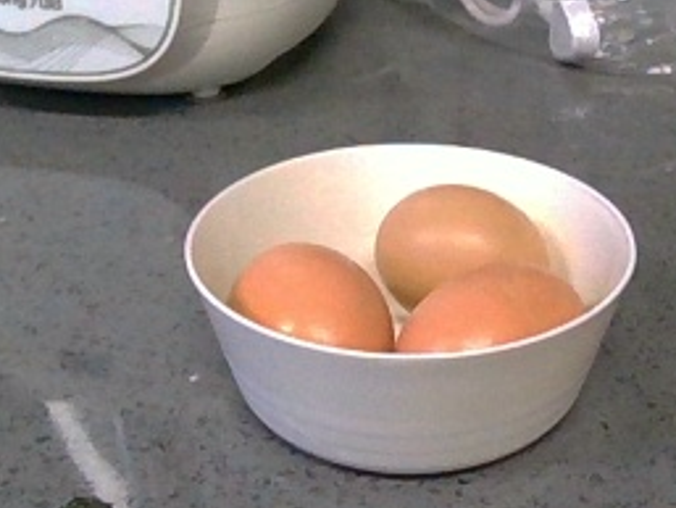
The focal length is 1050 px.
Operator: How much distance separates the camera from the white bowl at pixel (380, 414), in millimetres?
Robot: 246 millimetres
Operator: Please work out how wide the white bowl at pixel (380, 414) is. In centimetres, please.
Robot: 9.7 centimetres
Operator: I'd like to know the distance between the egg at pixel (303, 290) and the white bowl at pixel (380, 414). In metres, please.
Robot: 0.041 metres
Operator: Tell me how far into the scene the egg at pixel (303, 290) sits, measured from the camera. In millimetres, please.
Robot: 267 millimetres
